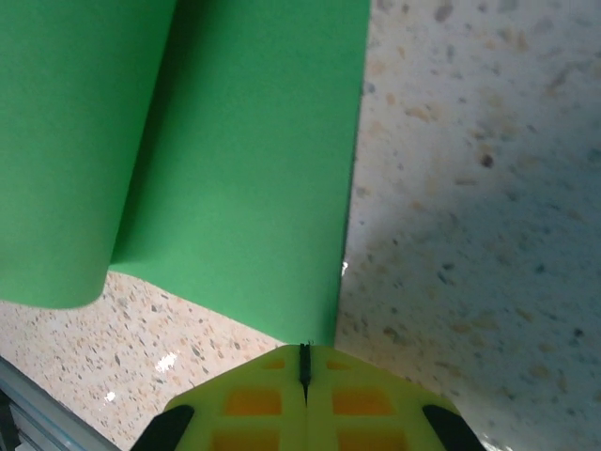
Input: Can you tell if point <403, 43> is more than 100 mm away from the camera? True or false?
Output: false
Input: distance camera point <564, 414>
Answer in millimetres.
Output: 72 mm
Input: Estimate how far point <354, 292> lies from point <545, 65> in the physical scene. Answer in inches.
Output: 2 in
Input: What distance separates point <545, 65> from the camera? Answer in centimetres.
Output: 6 cm
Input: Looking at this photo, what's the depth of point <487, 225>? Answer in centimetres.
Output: 7 cm
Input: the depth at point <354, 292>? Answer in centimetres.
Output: 9 cm
